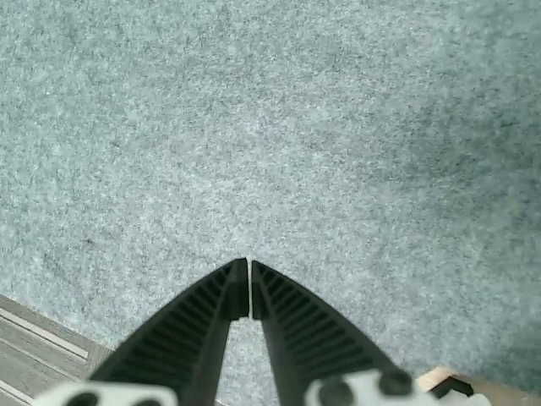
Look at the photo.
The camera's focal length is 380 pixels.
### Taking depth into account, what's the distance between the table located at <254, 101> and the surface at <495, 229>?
Around 152 mm.

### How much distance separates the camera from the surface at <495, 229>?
208 mm.

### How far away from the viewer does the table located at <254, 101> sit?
The table located at <254, 101> sits about 228 mm away.

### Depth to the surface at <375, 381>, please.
The camera is 77 mm from the surface at <375, 381>.

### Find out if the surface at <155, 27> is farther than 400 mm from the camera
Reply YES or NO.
NO.

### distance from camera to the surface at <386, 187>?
About 217 mm from the camera.

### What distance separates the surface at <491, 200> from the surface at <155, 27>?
The distance is about 213 mm.

